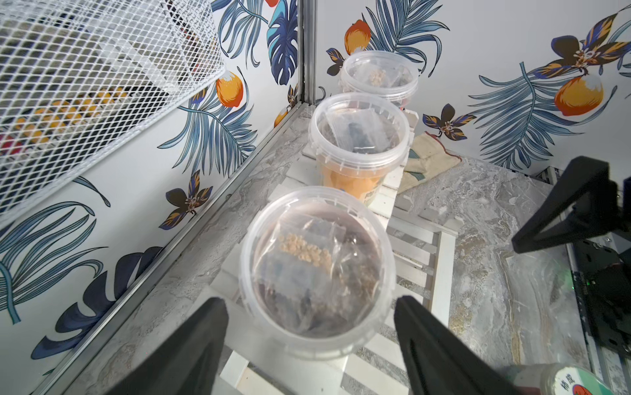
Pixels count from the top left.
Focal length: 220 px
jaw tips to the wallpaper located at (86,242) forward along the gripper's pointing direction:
0.20 metres
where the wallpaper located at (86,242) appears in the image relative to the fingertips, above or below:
above
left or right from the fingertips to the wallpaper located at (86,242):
left
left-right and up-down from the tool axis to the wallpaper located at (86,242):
left by 0.34 metres / down by 0.13 metres
